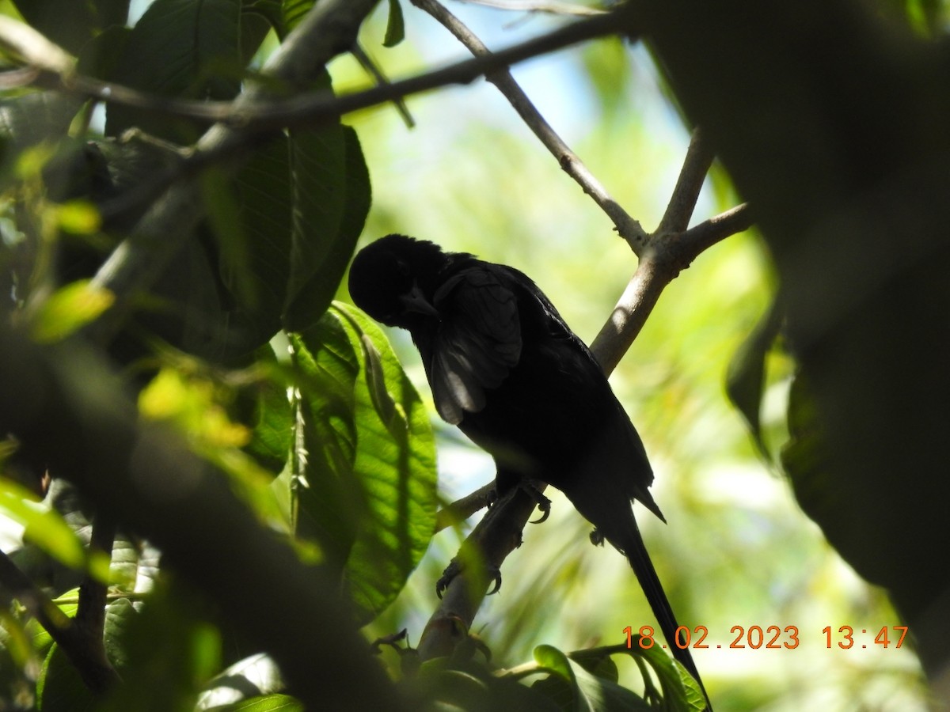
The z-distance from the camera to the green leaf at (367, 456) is 57.6 cm.
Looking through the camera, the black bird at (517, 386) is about 75.9 cm away.
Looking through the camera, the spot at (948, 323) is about 40.2 cm away.
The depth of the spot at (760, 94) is 39.9 cm.
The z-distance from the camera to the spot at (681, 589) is 96.9 cm.
